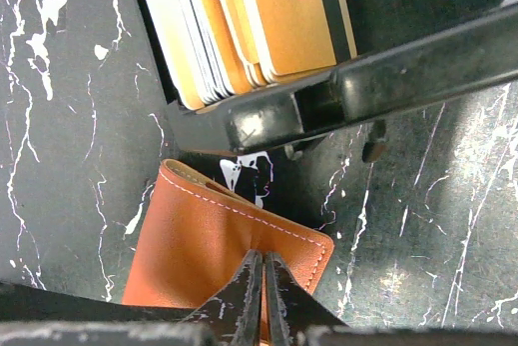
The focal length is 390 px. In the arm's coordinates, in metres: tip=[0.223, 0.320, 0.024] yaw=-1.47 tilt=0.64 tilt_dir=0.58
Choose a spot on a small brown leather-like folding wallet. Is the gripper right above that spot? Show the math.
Small brown leather-like folding wallet: at (200, 228)
Spot straight below the gripper: (277, 249)
Error right in the image ≈ -0.026 m
Error up in the image ≈ 0.012 m
Image right, in the arm's axes = (cos(yaw), sin(yaw)) = (cos(-1.47), sin(-1.47)) = (0.101, -0.995)
Image up, in the arm's axes = (-sin(yaw), cos(yaw)) = (0.995, 0.101)
Move = error right × image right + error up × image up = -0.026 × (0.101, -0.995) + 0.012 × (0.995, 0.101) = (0.009, 0.027) m
Target = tip + move = (0.223, 0.320) + (0.009, 0.027) = (0.232, 0.347) m
Length of the move = √(0.009² + 0.027²) = 0.028 m
Lined up (within 0.02 m)? 0.028 ≥ 0.02, so no
